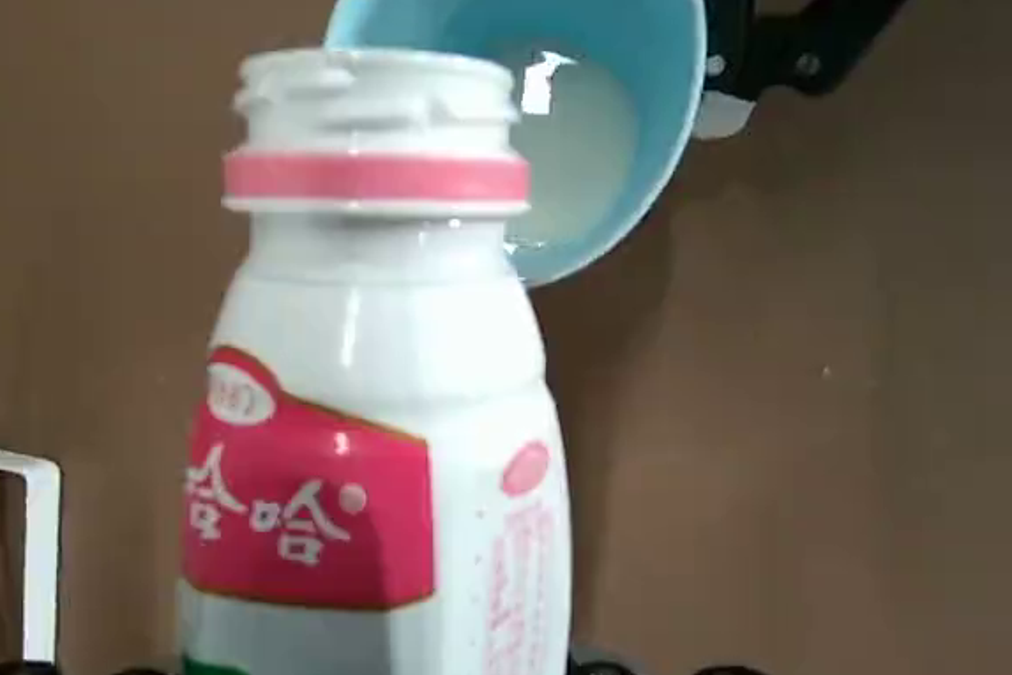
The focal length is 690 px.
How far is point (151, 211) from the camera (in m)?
0.234
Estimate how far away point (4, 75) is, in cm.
23.8
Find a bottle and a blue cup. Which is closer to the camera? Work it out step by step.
Bottle: at (378, 592), depth ≈ 7.9 cm
Blue cup: at (597, 32), depth ≈ 15.8 cm
Compare the depths: 7.9 < 15.8
Closer: bottle
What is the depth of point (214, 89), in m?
0.224
